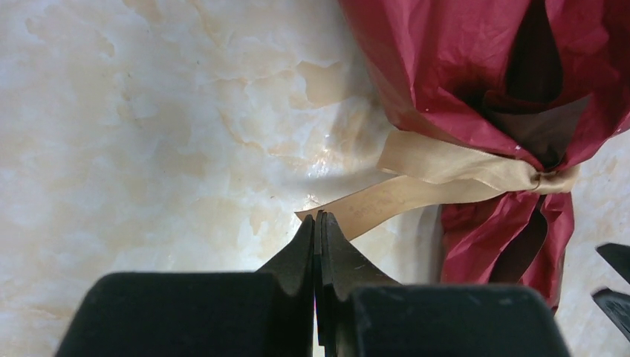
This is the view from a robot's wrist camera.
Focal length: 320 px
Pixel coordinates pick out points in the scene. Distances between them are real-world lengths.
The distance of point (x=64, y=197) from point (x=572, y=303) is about 515 millimetres.
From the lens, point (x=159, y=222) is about 193 millimetres away.
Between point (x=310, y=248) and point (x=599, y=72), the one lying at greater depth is point (x=599, y=72).
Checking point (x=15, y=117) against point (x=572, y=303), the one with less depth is point (x=15, y=117).
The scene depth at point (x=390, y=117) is 200 millimetres.
